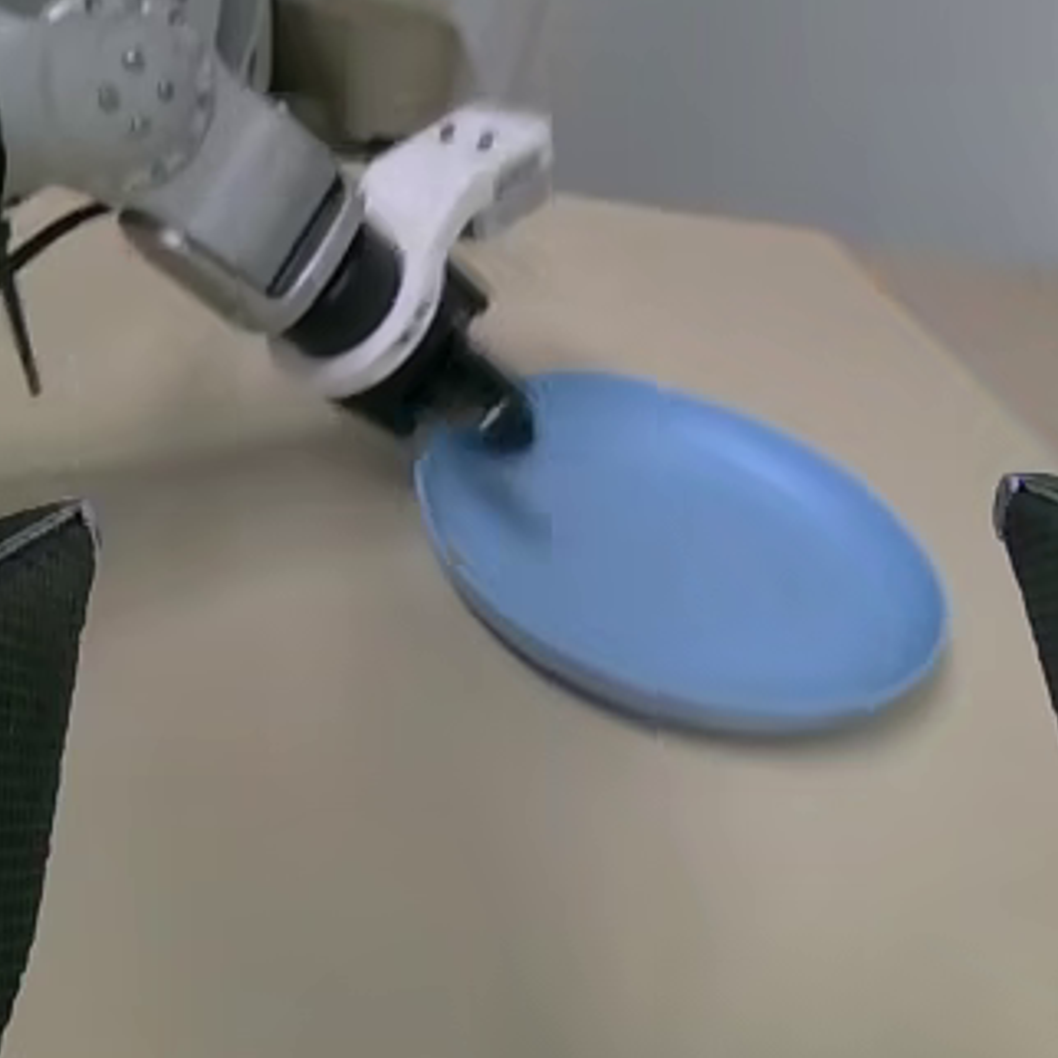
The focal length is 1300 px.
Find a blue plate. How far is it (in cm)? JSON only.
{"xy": [668, 556], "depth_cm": 45.8}
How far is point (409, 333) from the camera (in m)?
0.416
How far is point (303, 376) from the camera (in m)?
0.425
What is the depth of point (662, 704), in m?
0.384
